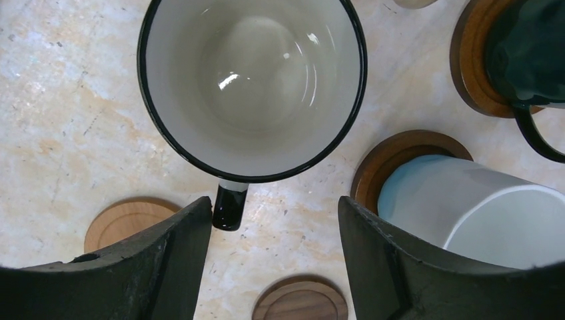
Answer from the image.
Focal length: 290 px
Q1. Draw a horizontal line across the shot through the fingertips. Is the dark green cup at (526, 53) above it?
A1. yes

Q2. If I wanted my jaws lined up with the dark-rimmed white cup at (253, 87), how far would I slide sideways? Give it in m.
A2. left: 0.016

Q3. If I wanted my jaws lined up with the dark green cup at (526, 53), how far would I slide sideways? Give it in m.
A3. right: 0.162

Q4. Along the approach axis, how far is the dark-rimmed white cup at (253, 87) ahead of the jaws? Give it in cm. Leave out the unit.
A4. 9.2

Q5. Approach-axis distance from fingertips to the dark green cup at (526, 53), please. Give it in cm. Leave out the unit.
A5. 9.1

